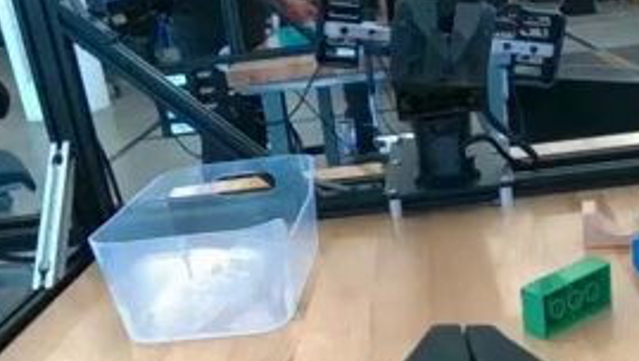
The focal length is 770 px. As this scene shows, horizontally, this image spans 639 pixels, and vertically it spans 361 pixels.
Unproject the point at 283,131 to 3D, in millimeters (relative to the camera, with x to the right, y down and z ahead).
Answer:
(-90, -130, 2119)

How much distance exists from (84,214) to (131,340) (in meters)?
0.262

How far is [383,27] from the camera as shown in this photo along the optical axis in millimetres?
598

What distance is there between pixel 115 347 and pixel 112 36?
0.324m

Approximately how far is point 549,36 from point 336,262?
25.4 centimetres

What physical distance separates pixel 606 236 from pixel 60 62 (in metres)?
0.525

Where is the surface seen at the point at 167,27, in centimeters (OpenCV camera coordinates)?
(-41.0, -41.8, 219.0)

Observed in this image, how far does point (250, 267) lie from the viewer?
531mm

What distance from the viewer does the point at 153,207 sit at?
0.676 metres

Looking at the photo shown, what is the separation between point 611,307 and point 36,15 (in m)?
0.575

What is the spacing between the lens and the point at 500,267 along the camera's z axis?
58.2cm

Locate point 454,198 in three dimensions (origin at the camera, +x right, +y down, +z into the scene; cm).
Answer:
(13.2, 1.8, 72.9)

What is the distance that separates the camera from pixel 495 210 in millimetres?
709

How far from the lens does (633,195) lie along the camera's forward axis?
2.230 feet

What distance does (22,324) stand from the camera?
63.5cm

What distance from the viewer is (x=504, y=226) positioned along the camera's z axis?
66.4 centimetres

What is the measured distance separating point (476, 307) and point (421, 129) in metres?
0.265

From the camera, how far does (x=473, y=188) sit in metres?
0.723
